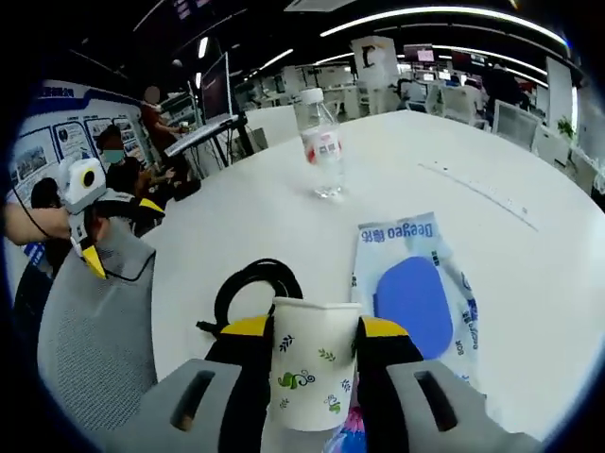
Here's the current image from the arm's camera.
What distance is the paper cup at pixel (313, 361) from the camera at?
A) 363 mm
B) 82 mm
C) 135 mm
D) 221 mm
B
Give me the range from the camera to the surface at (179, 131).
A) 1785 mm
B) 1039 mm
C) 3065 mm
A
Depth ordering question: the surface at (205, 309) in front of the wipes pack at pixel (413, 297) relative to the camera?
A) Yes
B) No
B
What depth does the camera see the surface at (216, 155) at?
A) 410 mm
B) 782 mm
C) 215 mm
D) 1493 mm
D
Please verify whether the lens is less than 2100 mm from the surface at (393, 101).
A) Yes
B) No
B
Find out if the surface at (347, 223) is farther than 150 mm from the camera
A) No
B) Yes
B
